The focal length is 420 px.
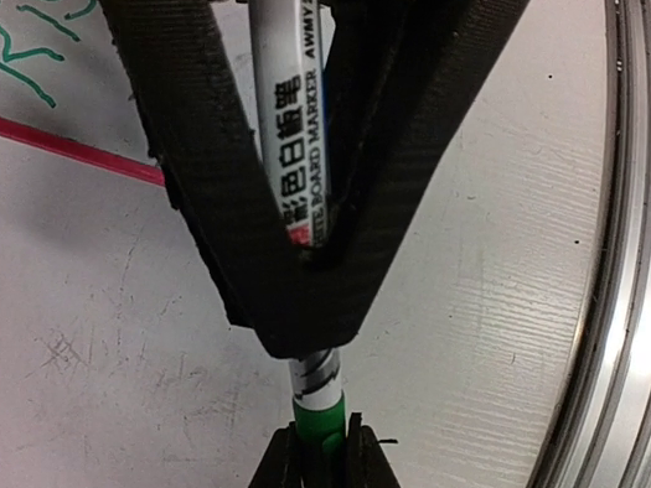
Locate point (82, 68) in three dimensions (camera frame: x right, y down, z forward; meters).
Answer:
(-0.096, -0.068, 0.138)

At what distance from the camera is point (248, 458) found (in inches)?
9.68

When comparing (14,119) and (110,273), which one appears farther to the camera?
(110,273)

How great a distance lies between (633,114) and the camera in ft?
0.744

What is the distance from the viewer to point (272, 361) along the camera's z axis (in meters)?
0.257

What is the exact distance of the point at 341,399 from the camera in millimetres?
89

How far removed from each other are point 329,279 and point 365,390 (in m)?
0.197

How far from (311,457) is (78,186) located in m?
0.338

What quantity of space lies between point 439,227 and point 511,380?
10.3 centimetres

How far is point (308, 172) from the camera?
60 mm

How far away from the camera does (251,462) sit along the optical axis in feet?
0.804

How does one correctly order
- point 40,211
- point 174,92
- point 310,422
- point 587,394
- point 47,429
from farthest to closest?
point 40,211, point 47,429, point 587,394, point 310,422, point 174,92

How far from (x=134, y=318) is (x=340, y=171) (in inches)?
10.51

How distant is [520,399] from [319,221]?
215 millimetres

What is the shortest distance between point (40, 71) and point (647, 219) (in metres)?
0.327

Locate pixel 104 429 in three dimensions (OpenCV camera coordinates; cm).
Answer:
(-16.6, 14.1, 27.0)

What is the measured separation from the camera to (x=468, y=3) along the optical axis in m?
0.046

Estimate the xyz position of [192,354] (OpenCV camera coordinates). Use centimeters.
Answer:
(-8.9, 7.5, 26.8)

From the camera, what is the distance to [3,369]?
303mm

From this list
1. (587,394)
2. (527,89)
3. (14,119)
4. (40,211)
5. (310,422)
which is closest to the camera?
(310,422)

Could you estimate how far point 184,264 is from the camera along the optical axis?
283 millimetres

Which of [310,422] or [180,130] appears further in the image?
[310,422]
